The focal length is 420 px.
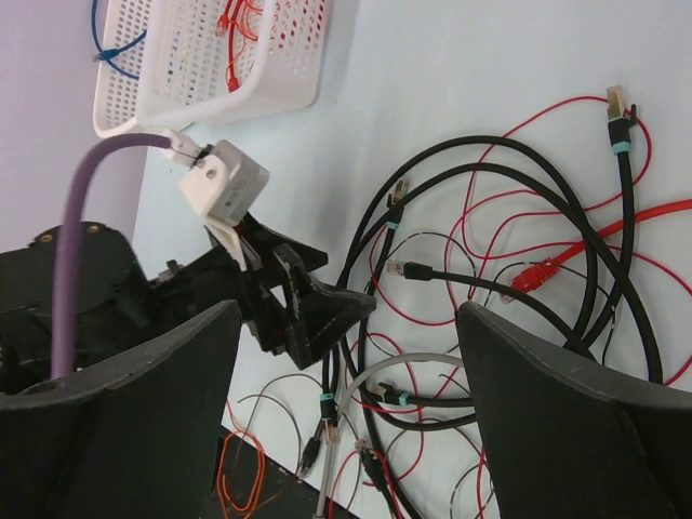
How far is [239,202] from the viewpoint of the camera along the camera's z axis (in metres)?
0.26

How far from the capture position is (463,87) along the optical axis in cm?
35.0

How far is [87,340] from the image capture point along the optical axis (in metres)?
0.22

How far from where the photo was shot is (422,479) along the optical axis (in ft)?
1.10

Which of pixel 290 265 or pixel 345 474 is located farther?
pixel 345 474

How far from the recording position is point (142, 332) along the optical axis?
246mm

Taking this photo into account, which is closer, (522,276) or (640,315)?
(640,315)

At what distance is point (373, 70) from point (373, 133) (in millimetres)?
66

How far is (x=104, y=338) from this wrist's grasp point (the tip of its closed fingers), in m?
0.15

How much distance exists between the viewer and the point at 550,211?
294mm

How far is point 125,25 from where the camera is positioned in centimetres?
72.0

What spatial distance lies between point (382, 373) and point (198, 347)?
281mm

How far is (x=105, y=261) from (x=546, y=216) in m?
0.28

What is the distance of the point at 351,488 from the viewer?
1.248 feet

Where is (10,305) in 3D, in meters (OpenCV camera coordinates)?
(-0.160, 0.020, 0.196)

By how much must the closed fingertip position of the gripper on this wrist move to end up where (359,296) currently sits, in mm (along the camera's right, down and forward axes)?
(8, 11, 186)

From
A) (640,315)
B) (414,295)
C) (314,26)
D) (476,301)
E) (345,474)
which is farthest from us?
(314,26)

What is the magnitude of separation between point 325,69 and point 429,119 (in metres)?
0.16

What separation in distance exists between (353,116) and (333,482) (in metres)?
0.36

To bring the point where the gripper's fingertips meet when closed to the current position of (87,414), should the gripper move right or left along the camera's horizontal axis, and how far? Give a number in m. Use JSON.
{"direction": "left", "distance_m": 0.039}

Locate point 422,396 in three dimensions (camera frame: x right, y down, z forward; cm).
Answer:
(5.8, 10.9, 34.4)

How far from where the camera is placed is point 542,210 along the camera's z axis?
298 millimetres

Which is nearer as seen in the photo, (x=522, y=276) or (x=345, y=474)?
(x=522, y=276)

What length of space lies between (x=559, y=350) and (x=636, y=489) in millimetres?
39

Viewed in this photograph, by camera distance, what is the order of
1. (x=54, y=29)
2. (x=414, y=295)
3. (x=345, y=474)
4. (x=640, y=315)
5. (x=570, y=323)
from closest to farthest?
(x=640, y=315) < (x=570, y=323) < (x=414, y=295) < (x=345, y=474) < (x=54, y=29)

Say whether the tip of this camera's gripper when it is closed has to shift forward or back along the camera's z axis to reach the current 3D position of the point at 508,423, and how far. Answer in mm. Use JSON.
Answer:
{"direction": "back", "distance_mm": 48}

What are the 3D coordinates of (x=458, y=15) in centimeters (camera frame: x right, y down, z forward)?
(9.3, -21.2, 36.0)
